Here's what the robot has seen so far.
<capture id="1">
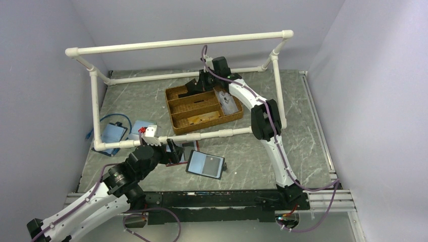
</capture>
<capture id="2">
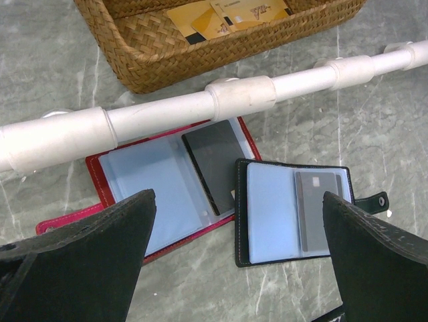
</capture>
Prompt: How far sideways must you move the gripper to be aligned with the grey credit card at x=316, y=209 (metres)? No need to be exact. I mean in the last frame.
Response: 0.08 right

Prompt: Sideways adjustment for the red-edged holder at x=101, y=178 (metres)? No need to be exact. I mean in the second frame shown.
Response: 0.12 left

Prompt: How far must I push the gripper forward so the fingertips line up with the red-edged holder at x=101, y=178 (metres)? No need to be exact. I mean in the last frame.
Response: 0.06

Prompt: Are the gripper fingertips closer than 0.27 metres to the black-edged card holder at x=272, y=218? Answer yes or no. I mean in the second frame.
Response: yes

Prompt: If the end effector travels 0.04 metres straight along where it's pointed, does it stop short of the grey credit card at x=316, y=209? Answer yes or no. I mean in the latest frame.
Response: yes

